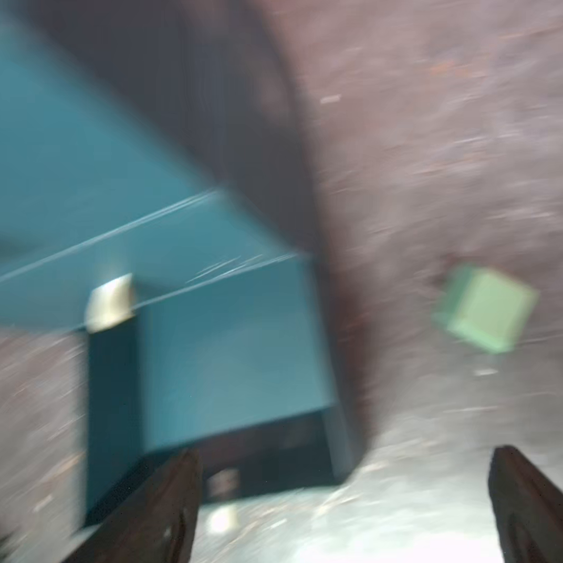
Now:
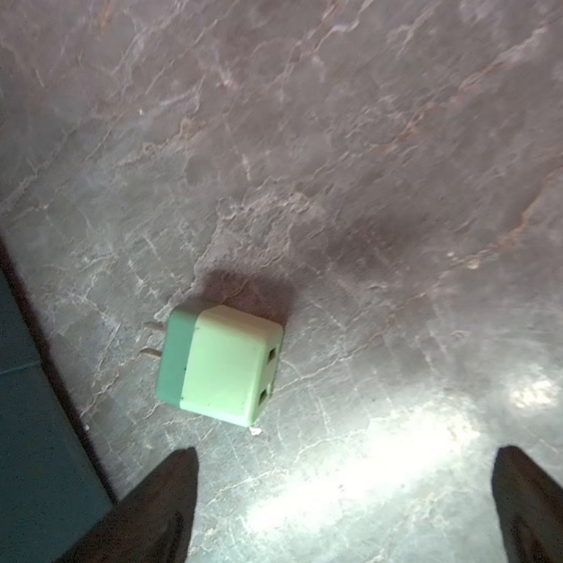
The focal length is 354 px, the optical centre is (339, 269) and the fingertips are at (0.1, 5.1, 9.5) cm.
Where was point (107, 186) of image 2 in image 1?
[407, 183]
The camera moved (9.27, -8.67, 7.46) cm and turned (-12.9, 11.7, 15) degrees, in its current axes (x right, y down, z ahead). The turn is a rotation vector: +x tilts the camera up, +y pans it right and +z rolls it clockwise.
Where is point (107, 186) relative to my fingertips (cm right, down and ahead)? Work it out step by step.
Match in image 1: (407, 183)
Lens distortion: small
Corrected for the turn = (407, 183) rotated by (12.9, -11.7, -15) degrees = (300, 88)
Disparity in x = 300 - 107 = 193 px
Pixels from centre = 300 - 339 = -39 px
Depth = (focal length · move right - pixels from centre · move ahead) / disparity = (354 · 9.27 - (-39) · 7.46) / 193 = (3281.58 - (-290.94)) / 193 = 3572.52 / 193 = 18.5 cm
Right of the camera ≈ -12.2 cm
Down from the camera ≈ -4.1 cm
From the fingertips = (right, down, depth) - fingertips = (-12.2, -4.1, 18.5) - (0.1, 5.1, 9.5) = (-12.3, -9.2, 9.0) cm
Between the fingers? no
